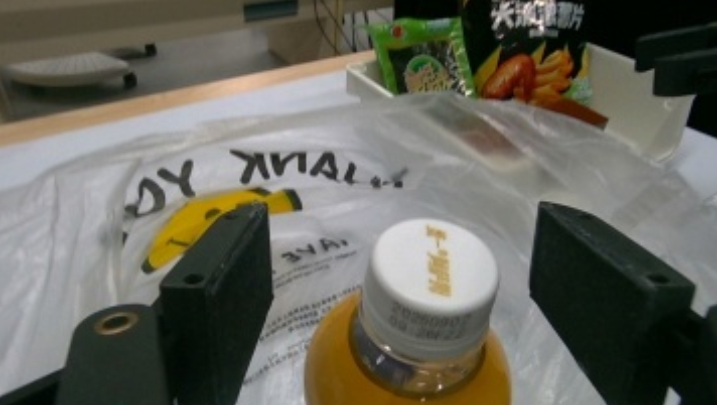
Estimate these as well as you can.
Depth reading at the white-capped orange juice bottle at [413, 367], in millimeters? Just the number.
106
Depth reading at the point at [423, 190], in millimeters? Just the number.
273
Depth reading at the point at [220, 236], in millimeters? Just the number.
83
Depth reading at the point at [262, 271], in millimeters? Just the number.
92
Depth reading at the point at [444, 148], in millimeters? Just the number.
251
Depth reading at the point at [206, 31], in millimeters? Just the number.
1449
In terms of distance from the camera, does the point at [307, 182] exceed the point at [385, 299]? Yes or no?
Yes
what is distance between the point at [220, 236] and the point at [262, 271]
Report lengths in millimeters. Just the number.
13
